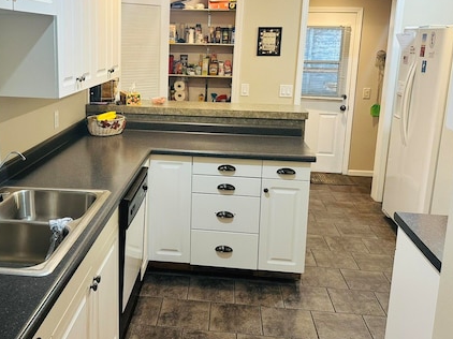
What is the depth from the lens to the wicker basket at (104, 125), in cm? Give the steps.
Edge pixels: (87, 126), (125, 125)
Physical span across the view ≈ 27.9 cm
Span in the image = √((125 − 87)² + (126 − 125)²) = 38 px
Focal length ≈ 450 px
Depth = focal length × physical span ÷ span in the image = 450 × 27.9 ÷ 38 = 330.4 cm
